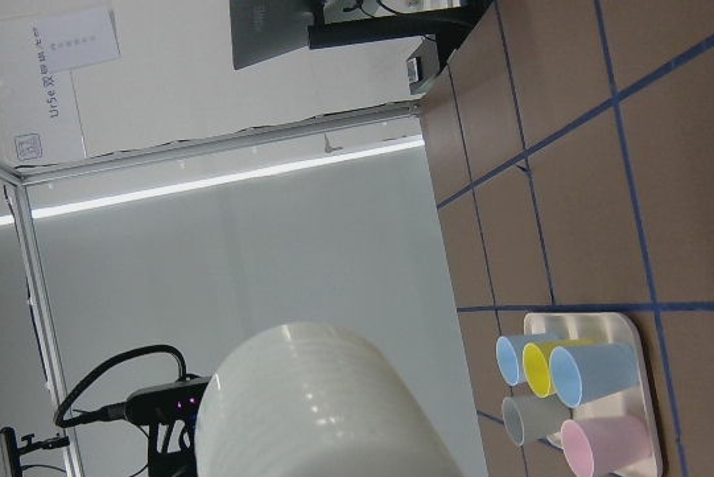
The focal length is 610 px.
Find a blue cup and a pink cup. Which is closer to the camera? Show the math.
Blue cup: pixel (510, 344), depth ~ 92.1 cm
Pink cup: pixel (601, 445), depth ~ 73.5 cm
Comparison: 73.5 < 92.1
Closer: pink cup
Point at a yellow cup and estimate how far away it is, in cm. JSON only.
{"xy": [536, 353], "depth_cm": 84.9}
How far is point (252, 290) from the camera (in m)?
2.451
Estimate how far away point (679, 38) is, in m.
0.576
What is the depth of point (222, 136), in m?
1.396
